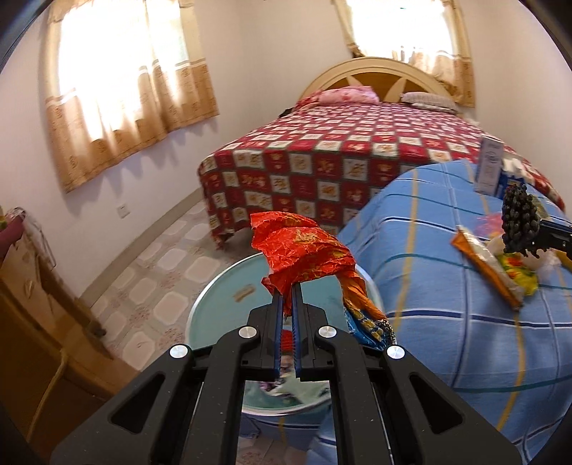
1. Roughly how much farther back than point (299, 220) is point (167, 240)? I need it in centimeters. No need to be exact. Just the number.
137
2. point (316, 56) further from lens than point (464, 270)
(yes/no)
yes
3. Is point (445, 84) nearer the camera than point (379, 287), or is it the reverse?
point (379, 287)
